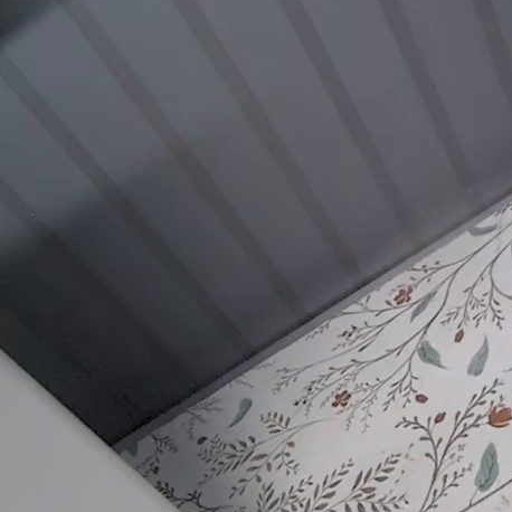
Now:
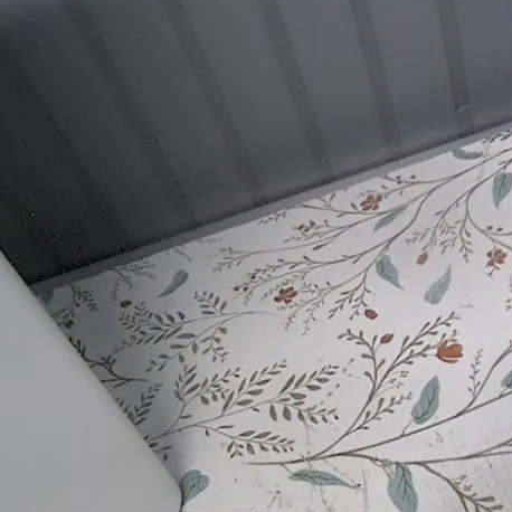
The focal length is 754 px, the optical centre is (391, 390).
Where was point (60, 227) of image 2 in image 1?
[134, 384]
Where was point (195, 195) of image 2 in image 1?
[246, 327]
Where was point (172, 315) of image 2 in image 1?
[244, 441]
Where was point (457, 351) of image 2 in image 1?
[507, 415]
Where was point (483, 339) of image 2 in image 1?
out of view
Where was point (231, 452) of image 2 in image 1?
out of view
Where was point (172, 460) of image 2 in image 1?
out of view
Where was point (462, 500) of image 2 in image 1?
out of view
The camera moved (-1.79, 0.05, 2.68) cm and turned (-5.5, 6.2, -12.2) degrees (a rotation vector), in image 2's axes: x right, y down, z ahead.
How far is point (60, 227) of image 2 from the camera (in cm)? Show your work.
Match in image 1: (134, 384)
Lens distortion: small, but non-square pixels can throw off triangulation
Estimated depth ≈ 57.9 cm
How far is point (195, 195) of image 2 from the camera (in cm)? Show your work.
Match in image 1: (246, 327)
Lens distortion: small, but non-square pixels can throw off triangulation
Estimated depth ≈ 57.9 cm
